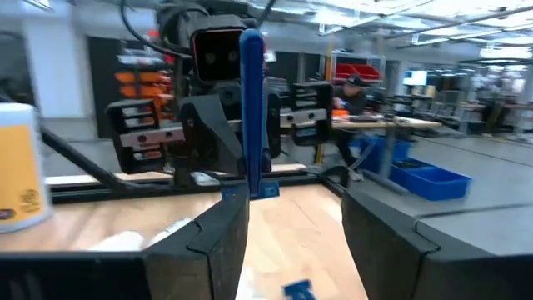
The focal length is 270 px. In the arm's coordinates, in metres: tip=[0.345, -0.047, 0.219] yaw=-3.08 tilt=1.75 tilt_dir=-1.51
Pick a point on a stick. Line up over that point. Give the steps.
Stick: pixel (251, 107)
Spot straight below the gripper: below the picture
Error right in the picture ~ -0.018 m
Error up in the picture ~ 0.018 m
Picture right, in the arm's axes = (cos(yaw), sin(yaw)) = (cos(-3.08), sin(-3.08)) = (-0.998, -0.062)
Picture up, in the arm's axes = (-sin(yaw), cos(yaw)) = (0.062, -0.998)
Move = error right * picture right + error up * picture up = -0.018 * (-0.998, -0.062) + 0.018 * (0.062, -0.998) = (0.019, -0.017) m
New position = tip + move = (0.345, -0.047) + (0.019, -0.017) = (0.364, -0.064) m
Length of the move = sqrt(0.019**2 + (-0.017)**2) = 0.025 m
Lined up to begin with (within 0.02 m)? 0.025 >= 0.02, so no
